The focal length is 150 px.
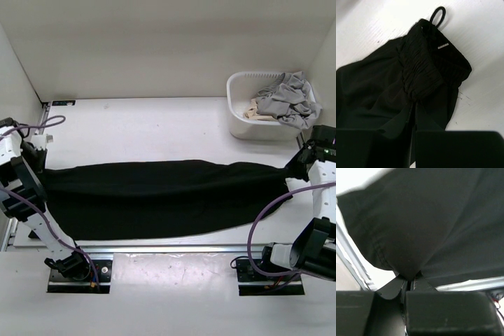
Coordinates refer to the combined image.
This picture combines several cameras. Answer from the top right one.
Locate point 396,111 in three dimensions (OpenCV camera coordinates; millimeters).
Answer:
(-41, 48, 266)

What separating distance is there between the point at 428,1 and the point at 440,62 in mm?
98

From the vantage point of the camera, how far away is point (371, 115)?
0.293 metres

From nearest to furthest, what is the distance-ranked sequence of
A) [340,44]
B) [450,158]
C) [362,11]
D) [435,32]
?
[450,158] → [435,32] → [362,11] → [340,44]

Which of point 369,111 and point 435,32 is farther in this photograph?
point 369,111

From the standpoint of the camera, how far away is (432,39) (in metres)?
0.238

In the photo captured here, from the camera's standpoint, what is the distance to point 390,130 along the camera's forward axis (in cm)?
7.6

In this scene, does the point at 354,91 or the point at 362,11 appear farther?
the point at 354,91

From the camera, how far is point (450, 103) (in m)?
0.269

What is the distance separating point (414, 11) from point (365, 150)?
25.5cm

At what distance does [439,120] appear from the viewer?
0.275 meters

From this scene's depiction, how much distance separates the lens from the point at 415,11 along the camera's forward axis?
248 mm

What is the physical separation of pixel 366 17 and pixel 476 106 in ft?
0.835

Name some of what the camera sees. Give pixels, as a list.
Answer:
- elastic waistband [425,67]

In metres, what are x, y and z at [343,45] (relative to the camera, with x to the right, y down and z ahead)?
(-0.148, -0.075, 0.295)

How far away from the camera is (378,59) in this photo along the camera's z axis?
10.96 inches

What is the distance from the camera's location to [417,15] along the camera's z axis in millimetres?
250

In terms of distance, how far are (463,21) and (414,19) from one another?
79 mm
